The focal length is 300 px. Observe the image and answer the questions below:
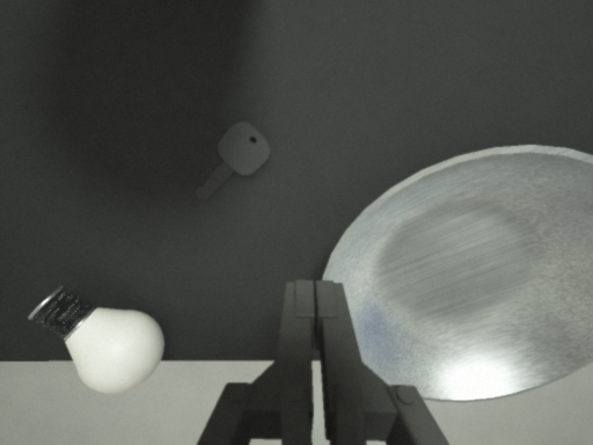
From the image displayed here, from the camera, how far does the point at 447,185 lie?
6.12 inches

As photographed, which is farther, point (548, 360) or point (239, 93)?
point (548, 360)

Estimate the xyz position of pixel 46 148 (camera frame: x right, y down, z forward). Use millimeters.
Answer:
(-146, -43, 175)

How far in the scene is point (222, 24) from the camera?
14.1 cm

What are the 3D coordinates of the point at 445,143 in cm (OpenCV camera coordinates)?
(7.9, -4.2, 15.9)

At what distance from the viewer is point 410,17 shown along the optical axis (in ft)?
0.44

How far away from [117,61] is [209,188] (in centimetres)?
7.7

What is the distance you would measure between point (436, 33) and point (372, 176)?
2.84 inches

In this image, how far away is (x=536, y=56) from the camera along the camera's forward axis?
5.46 inches

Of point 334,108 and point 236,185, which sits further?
point 236,185

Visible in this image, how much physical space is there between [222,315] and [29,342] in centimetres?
17.6

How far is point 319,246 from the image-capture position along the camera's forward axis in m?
0.19

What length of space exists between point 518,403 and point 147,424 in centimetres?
170.0

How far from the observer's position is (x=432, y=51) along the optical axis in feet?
0.46

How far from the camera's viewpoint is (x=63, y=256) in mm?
210

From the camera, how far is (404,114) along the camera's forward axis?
0.15m

